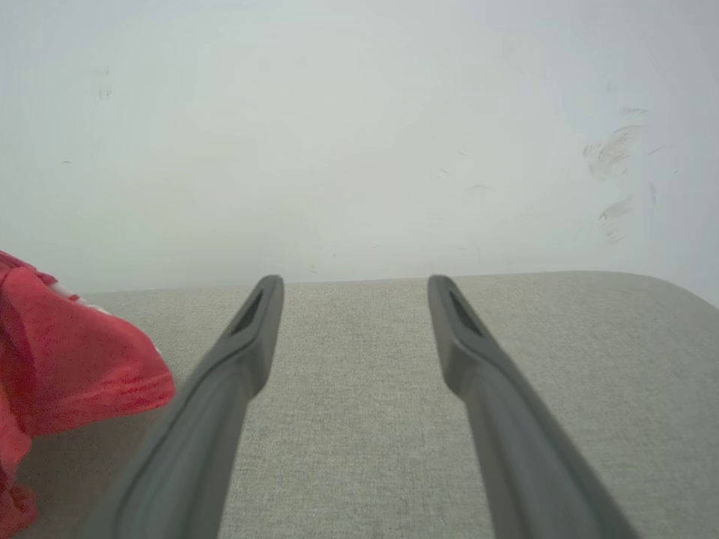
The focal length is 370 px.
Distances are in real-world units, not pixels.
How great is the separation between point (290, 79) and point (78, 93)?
0.321 m

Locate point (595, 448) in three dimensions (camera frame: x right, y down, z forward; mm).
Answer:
(145, 111, 225)

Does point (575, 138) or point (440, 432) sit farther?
point (575, 138)

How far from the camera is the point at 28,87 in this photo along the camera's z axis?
51.6 cm

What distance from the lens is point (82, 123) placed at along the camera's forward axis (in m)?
0.535

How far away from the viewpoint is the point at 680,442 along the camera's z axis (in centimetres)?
22.5

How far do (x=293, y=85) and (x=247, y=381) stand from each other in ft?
1.672

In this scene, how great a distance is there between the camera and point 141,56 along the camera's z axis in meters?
0.492

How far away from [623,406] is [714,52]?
525 millimetres

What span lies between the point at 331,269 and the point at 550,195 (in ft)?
1.186

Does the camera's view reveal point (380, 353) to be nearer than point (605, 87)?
Yes

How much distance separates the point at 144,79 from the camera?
50.5cm

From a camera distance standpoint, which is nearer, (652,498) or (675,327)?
(652,498)

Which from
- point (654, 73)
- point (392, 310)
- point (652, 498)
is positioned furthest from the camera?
point (654, 73)

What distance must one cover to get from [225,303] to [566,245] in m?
0.523

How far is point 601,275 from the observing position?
1.508ft

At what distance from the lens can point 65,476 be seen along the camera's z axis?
0.742ft

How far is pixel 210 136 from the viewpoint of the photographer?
53.6cm

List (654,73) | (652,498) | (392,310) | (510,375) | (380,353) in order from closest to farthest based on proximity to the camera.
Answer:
(510,375) < (652,498) < (380,353) < (392,310) < (654,73)

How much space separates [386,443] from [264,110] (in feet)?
1.530

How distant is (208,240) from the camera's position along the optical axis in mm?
609

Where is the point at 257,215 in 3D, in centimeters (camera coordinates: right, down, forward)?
(-16.5, -8.7, 58.7)

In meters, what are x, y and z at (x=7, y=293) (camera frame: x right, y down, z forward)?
(-0.187, 0.013, 0.185)
